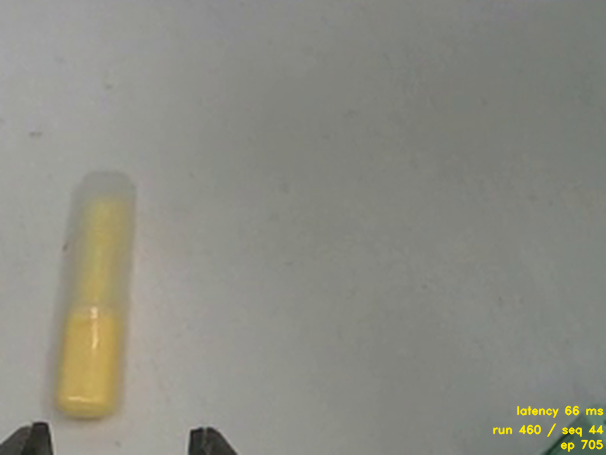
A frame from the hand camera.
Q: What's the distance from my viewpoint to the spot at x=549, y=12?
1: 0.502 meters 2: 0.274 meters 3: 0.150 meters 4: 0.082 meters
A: 1
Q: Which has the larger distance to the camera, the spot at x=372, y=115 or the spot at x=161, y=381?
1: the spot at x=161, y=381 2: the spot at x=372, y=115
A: 2
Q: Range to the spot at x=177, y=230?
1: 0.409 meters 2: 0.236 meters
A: 1
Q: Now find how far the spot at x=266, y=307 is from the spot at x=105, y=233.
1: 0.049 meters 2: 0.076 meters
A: 2
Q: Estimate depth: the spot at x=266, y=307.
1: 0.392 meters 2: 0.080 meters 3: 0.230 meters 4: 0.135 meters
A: 1
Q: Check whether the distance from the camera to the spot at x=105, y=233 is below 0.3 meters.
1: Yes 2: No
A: 2
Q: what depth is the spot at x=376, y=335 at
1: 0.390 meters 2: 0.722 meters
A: 1
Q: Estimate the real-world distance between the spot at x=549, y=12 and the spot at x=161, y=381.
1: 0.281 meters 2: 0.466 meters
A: 1
